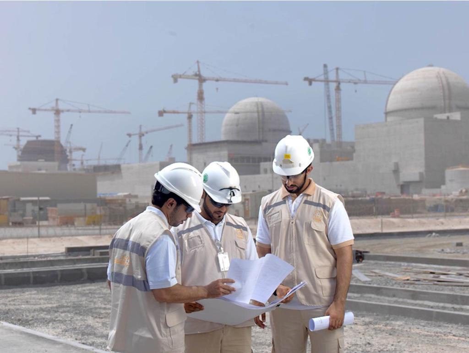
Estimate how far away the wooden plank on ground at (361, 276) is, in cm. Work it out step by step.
Opposite edges: (352, 270), (369, 281)
Real span ≈ 40.5 cm
Span in the image = √((369 − 352)² + (281 − 270)²) = 20 px
Focal length ≈ 700 px
Distance = focal length × real span ÷ span in the image = 700 × 40.5 ÷ 20 = 1417.5 cm
